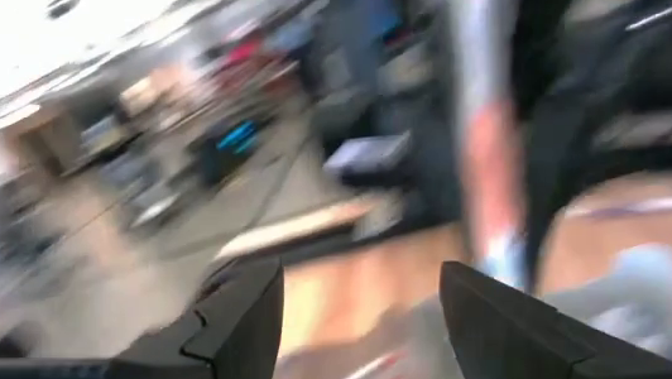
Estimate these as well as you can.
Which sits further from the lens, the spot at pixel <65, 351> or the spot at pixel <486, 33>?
the spot at pixel <65, 351>
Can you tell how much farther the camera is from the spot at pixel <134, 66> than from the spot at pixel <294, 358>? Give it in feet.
about 12.5 ft
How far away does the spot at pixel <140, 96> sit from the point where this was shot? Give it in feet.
about 14.2 ft
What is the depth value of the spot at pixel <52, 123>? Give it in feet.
about 13.4 ft
